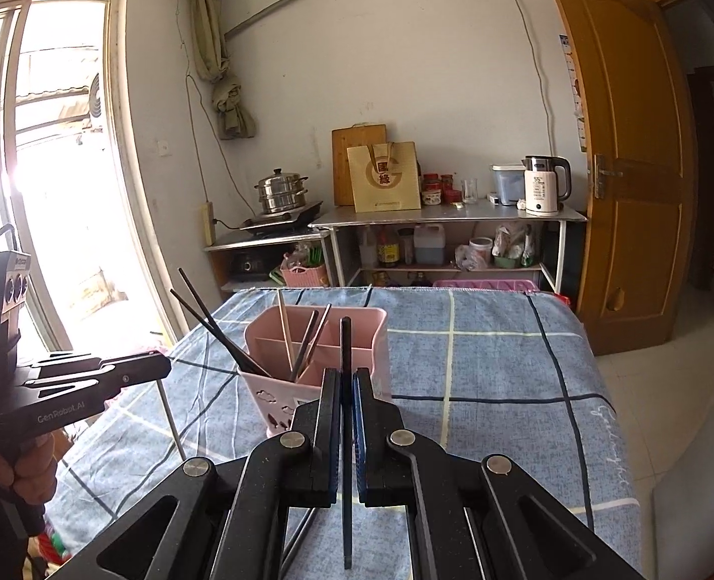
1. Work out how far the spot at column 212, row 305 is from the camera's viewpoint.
62.5in.
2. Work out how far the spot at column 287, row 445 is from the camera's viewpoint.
2.9in.
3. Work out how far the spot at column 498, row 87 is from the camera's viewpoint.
47.6in.
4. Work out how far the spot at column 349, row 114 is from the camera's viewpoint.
58.8in.
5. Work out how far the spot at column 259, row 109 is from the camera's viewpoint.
62.2in.
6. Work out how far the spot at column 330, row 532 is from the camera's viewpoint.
8.7in.
